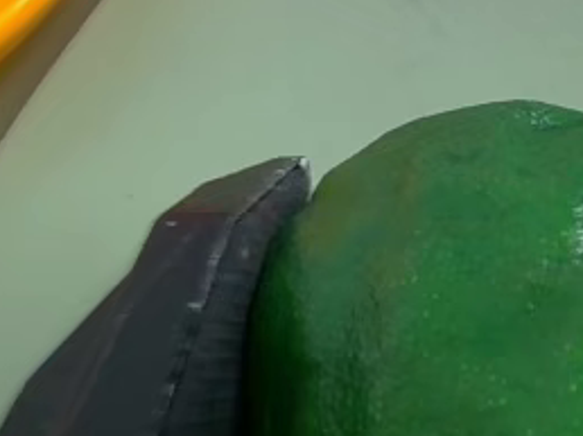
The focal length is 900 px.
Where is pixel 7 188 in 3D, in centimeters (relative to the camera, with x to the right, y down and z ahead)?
(-4.0, -0.5, 13.8)

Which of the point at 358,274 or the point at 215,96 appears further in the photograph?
the point at 215,96

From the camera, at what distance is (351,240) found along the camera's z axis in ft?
0.248

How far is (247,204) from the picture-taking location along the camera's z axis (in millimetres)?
87

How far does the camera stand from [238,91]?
0.146m

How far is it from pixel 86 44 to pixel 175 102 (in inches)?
0.91

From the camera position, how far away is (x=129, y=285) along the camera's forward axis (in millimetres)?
78

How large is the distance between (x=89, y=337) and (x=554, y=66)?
0.095 metres

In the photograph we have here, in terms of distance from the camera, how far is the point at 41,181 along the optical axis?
0.453ft

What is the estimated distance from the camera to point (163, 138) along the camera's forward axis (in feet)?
0.462

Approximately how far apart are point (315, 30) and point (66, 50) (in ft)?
0.136

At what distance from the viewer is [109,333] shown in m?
0.072

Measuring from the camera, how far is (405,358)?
6.5 cm

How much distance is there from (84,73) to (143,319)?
0.088 m

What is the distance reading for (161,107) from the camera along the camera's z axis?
5.72 inches

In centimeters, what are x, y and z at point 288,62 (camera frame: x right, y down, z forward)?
(-0.1, -2.6, 14.9)

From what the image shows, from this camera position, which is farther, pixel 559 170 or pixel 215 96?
pixel 215 96

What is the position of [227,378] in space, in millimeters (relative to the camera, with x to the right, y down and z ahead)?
(-5, 12, 75)

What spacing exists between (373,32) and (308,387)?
94mm
